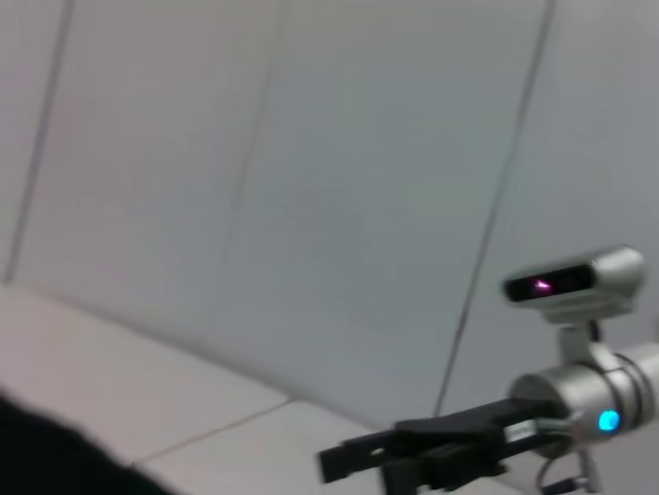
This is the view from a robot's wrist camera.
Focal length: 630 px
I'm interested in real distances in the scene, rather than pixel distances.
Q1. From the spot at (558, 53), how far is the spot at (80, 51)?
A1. 736mm

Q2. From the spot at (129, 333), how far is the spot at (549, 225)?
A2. 632mm

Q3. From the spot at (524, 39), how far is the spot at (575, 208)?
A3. 226mm

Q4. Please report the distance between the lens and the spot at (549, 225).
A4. 794mm

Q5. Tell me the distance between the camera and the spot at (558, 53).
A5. 795mm

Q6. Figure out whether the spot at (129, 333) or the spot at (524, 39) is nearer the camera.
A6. the spot at (524, 39)

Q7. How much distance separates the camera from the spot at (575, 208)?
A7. 784mm

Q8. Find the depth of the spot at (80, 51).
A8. 1036mm

